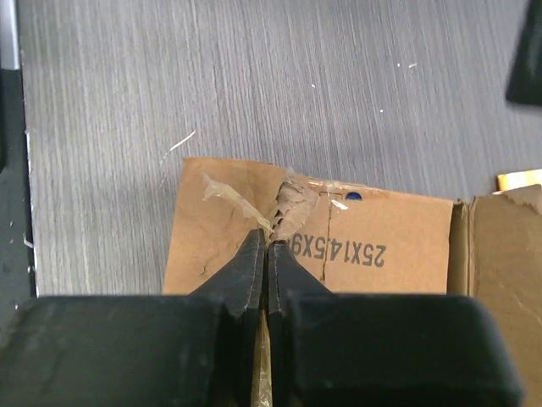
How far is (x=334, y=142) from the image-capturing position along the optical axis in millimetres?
291

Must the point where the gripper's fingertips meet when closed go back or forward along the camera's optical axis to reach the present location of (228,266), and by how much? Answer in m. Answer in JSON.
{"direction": "back", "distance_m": 0.048}

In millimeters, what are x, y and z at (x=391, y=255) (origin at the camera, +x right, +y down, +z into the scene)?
(61, 27, 168)

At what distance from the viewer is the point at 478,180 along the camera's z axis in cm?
34.3

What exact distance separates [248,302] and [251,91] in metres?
0.23

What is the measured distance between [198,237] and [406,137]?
0.24 metres

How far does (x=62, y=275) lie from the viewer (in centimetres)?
21.4

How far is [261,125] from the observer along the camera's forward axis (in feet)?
0.89

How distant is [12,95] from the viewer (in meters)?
0.21

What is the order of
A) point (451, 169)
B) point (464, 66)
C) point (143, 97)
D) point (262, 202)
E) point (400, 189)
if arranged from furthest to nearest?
point (464, 66)
point (451, 169)
point (400, 189)
point (143, 97)
point (262, 202)

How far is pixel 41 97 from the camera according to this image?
22.1cm

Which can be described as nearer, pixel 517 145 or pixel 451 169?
pixel 451 169

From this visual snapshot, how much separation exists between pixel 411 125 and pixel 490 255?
7.54 inches

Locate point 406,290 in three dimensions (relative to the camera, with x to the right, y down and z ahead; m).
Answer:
(0.068, 0.045, 0.168)

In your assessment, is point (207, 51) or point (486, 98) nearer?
point (207, 51)

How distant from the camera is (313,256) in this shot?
0.16 metres

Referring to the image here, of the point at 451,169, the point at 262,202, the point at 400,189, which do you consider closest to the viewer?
the point at 262,202

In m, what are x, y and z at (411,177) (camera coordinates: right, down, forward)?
(0.132, -0.024, 0.314)

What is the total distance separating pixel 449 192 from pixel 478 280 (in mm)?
186

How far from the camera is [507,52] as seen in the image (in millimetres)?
380

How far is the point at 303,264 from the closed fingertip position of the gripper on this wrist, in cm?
2.5

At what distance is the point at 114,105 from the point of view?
0.24m

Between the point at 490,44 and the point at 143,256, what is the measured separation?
425 mm

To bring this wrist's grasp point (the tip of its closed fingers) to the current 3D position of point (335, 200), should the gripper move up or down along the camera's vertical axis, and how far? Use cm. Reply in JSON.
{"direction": "up", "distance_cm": 1.9}

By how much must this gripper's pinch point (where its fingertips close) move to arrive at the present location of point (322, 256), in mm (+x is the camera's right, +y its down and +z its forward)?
(27, 8, 14)

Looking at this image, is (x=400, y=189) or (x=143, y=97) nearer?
(x=143, y=97)

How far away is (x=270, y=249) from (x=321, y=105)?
0.671 feet
